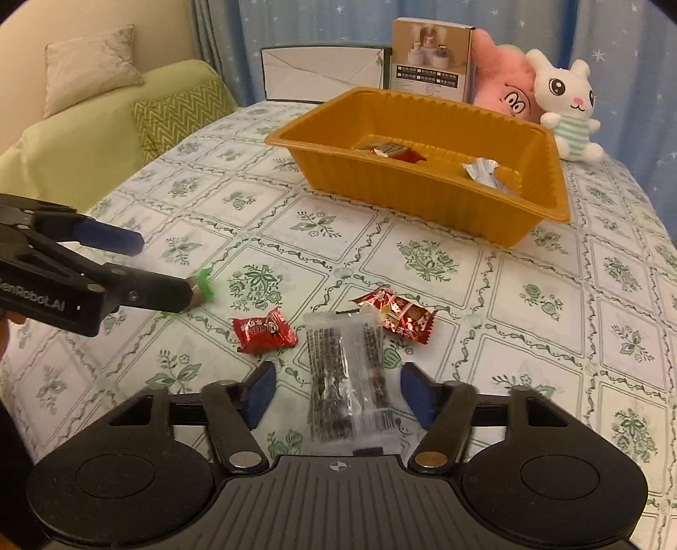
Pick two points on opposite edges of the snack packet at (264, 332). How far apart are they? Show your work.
Actual size ≈ 2.1 cm
Edge pixels: (261, 317), (268, 351)
Size in the image = √((268 − 261)² + (351 − 317)²) = 35 px
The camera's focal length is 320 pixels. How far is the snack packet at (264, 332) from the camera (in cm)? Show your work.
Depth = focal length × actual size ÷ size in the image = 320 × 2.1 ÷ 35 = 19.2 cm
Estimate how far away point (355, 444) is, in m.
0.119
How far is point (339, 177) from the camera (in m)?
0.278
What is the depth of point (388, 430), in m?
0.123
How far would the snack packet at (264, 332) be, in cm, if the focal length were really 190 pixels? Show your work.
Depth = focal length × actual size ÷ size in the image = 190 × 2.1 ÷ 35 = 11.4 cm
